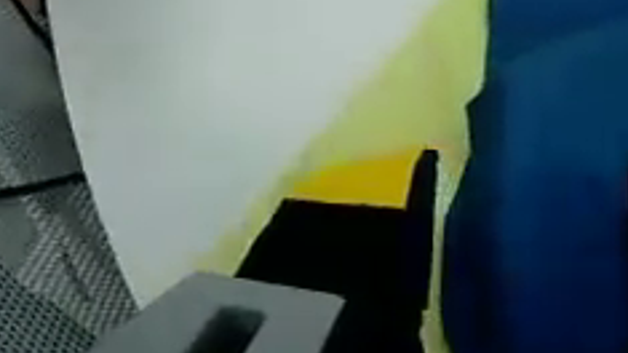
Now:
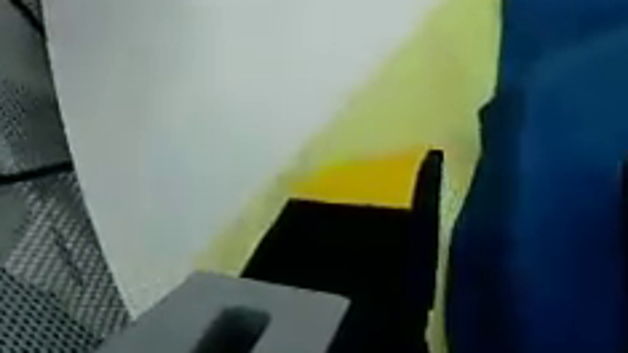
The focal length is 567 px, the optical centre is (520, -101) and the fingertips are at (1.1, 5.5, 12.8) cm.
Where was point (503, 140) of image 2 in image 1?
[490, 138]
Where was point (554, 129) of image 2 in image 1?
[542, 128]
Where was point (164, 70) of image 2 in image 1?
[169, 79]
